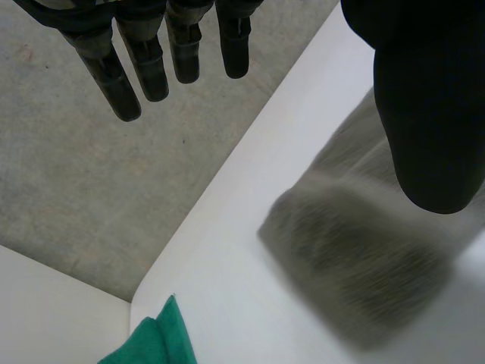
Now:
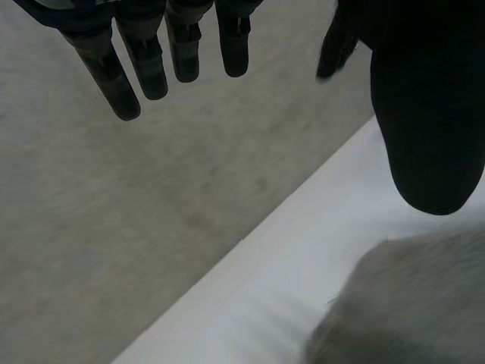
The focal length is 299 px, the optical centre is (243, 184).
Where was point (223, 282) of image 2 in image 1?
[290, 94]
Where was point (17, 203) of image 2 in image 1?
[76, 60]
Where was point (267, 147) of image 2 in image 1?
out of view
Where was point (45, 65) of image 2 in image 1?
out of view
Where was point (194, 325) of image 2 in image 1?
[276, 129]
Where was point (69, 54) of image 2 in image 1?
out of view
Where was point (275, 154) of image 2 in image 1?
out of view
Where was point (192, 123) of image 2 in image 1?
out of view
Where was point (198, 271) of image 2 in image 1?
[259, 102]
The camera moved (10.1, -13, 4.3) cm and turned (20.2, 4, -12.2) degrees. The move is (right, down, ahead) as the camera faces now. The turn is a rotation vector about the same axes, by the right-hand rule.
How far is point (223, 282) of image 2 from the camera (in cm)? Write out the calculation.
In image 1: (290, 94)
Lens distortion: small
With the camera's turn undone = (290, 94) rotated by (-20.2, -4, 12.2) degrees = (274, 211)
Parallax in y = 211 - 282 = -71 px
Pixels from centre = 211 - 184 = 27 px
Depth = (focal length * move down - pixels from centre * move ahead) / parallax = (299 * (-13) - 27 * 4.3) / (-71) = (-3887 - 116.1) / (-71) = -4003.1 / (-71) = 56.4 cm
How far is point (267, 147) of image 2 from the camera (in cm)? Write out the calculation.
In image 1: out of view, so can't triangulate
Estimated depth ≈ 74.5 cm
